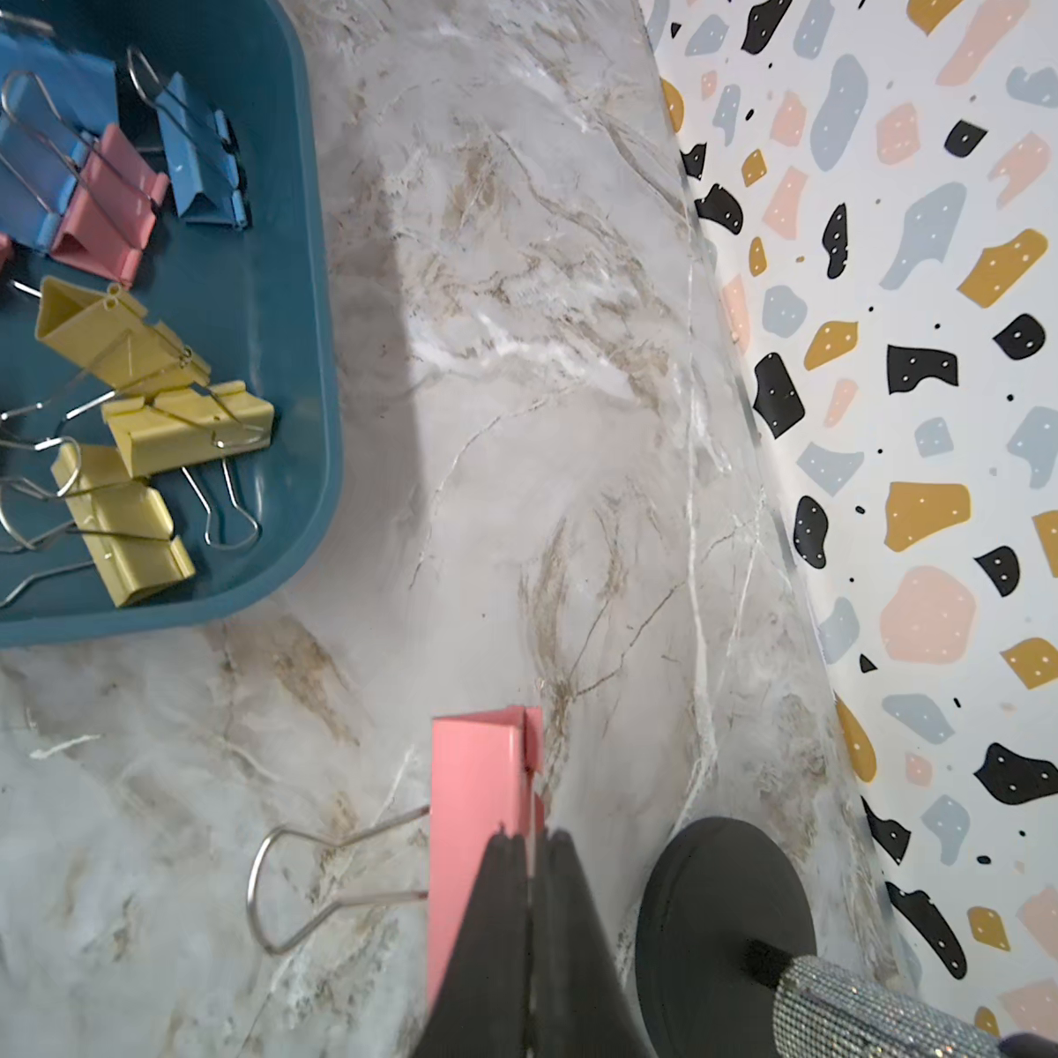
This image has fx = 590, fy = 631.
Operator: Is the horizontal gap from the yellow clip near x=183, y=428 to the left edge bigger than half the image width? Return JSON.
Robot: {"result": "no"}
Operator: Sweeping your eyes across from the right edge, would the yellow clip be seen after or before the midpoint? Return JSON.
Robot: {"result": "after"}
